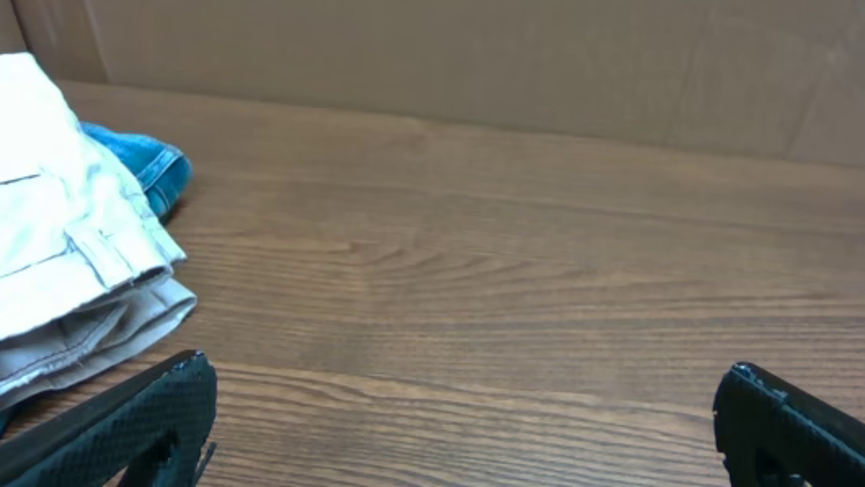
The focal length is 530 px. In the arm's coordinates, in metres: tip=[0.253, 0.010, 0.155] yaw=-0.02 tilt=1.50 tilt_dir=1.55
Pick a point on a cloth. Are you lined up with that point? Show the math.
Cloth: pixel (64, 291)
Going straight down, the gripper lands: below the picture
Offset right in the picture ≈ -0.175 m
Offset up in the picture ≈ 0.120 m
Picture right, in the arm's axes = (cos(yaw), sin(yaw)) = (cos(-0.02), sin(-0.02)) = (1.000, -0.020)
Picture up, in the arm's axes = (-sin(yaw), cos(yaw)) = (0.020, 1.000)
Move = offset right × picture right + offset up × picture up = -0.175 × (1.000, -0.020) + 0.120 × (0.020, 1.000) = (-0.173, 0.123) m
Goal = tip + move = (0.253, 0.010) + (-0.173, 0.123) = (0.080, 0.133) m
Distance to move = √((-0.173)² + 0.123²) = 0.212 m
Lined up (within 0.02 m)? 0.212 ≥ 0.02, so no
